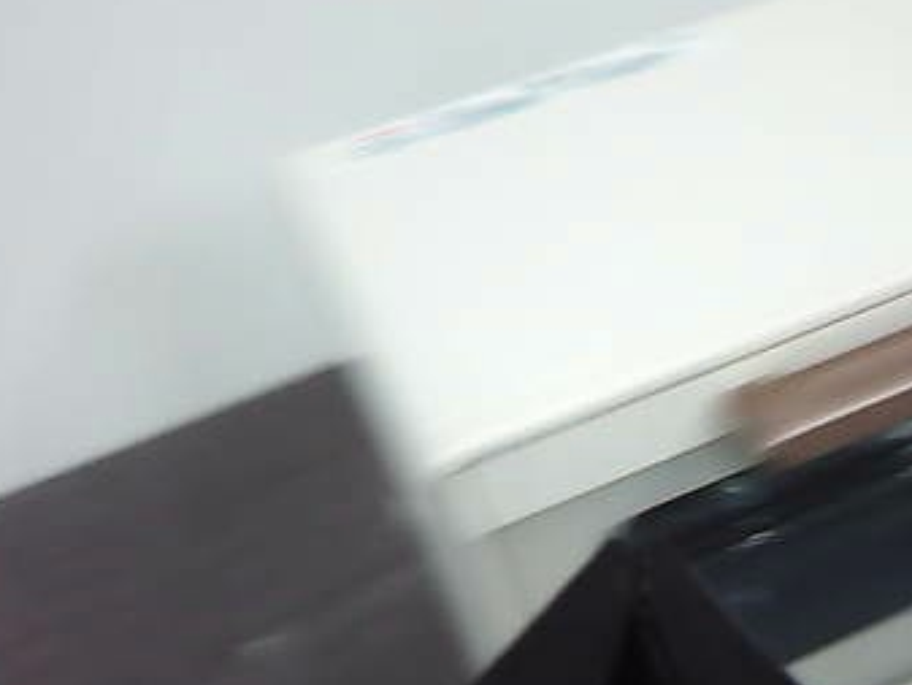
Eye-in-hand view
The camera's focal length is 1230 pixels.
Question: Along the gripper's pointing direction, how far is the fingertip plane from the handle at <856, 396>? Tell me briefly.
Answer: Approx. 18.9 cm.

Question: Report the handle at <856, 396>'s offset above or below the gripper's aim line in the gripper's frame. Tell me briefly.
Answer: Shift 5.7 cm down.

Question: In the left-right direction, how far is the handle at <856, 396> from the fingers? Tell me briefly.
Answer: Something like 5.7 cm right.

